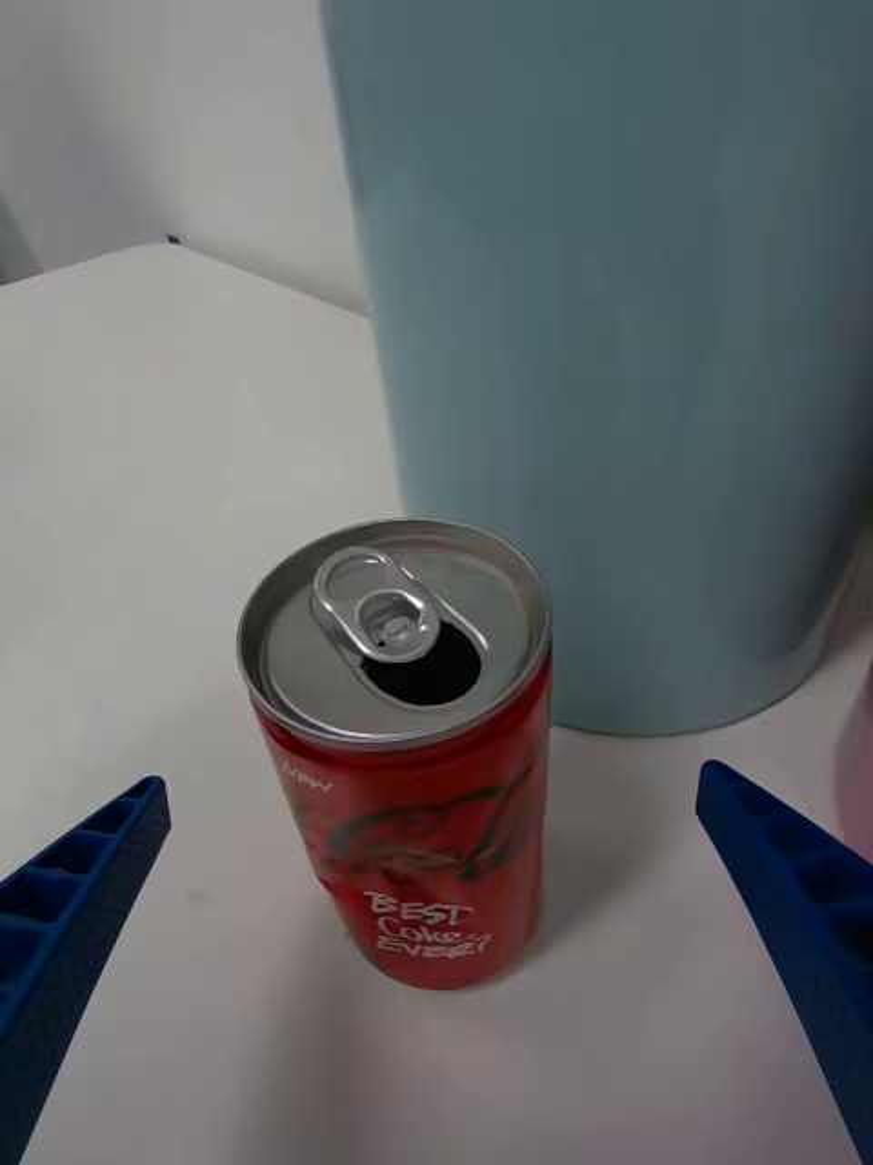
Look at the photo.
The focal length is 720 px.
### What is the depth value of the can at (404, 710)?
4.3 inches

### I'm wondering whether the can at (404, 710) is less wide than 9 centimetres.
yes

